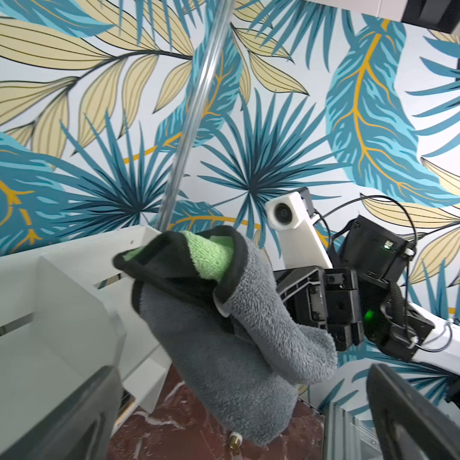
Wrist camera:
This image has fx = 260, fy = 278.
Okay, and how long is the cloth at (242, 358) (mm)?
151 mm end to end.
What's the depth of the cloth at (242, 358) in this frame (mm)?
The cloth at (242, 358) sits about 178 mm away.
